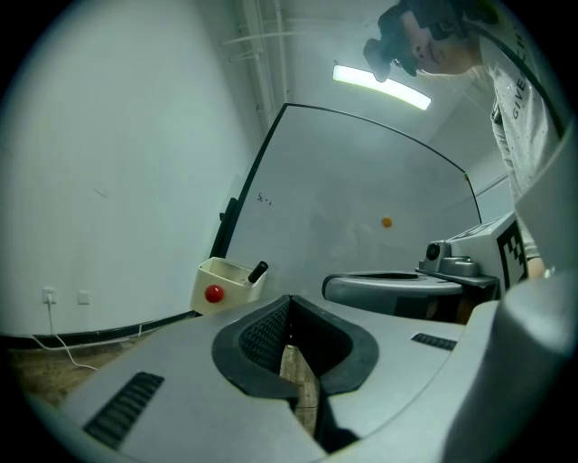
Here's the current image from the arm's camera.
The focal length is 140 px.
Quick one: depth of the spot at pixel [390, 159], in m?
0.472

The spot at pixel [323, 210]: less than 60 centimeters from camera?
Yes.

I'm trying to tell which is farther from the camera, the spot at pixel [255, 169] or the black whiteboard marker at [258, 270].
spot at pixel [255, 169]

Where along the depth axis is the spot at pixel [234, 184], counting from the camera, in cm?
212.1

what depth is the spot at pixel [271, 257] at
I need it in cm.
34.5

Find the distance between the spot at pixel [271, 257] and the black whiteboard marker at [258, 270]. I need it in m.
0.117

